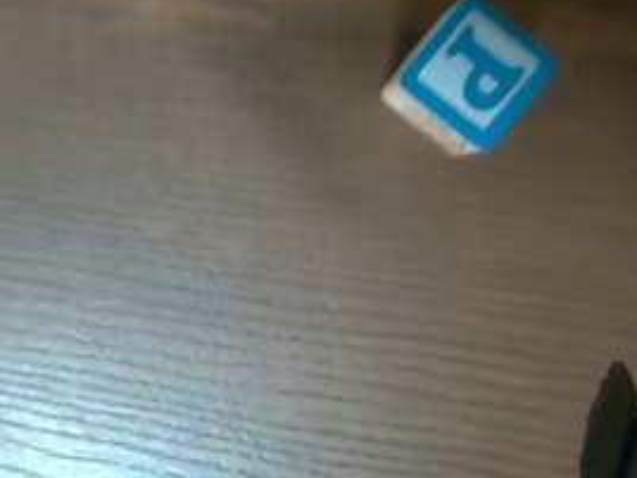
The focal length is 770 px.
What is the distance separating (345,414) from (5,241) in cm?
11.8

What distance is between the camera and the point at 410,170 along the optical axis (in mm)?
238

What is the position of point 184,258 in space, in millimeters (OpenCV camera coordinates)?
(-42, 6, 235)

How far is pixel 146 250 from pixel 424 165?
88mm

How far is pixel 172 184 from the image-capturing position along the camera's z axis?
0.233 m

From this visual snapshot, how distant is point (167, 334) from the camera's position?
0.237 meters

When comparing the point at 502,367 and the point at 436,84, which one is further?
the point at 502,367

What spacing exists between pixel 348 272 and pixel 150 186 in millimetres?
65

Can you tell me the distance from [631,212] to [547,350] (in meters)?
0.047

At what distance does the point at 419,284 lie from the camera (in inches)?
9.50

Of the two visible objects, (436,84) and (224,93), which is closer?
(436,84)

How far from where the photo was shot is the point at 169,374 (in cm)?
23.8

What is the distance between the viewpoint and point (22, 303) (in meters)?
0.232

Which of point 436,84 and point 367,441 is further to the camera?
point 367,441

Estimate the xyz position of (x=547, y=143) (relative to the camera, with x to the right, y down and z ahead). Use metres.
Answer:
(0.066, -0.028, 0.241)

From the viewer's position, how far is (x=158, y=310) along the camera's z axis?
0.236 metres

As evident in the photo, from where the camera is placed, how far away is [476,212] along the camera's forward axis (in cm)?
24.1

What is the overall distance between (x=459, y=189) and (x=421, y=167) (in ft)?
0.042

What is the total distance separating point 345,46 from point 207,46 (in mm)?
41

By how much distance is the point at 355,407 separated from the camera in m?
0.243

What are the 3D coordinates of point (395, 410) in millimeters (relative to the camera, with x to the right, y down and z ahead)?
(22, 52, 244)
